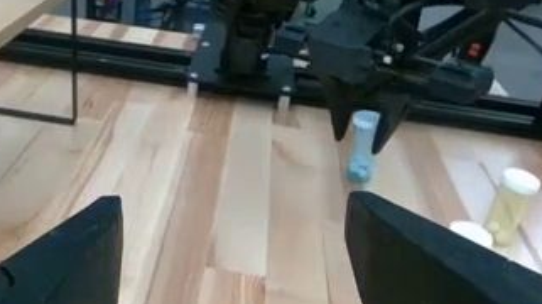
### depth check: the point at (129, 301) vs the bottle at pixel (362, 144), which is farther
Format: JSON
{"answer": "bottle at pixel (362, 144)"}

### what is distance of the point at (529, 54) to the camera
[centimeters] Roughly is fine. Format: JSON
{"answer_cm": 370}

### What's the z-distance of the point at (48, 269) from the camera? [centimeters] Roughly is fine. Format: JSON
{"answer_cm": 7}

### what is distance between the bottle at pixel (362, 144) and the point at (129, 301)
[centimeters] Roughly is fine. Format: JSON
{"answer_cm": 26}

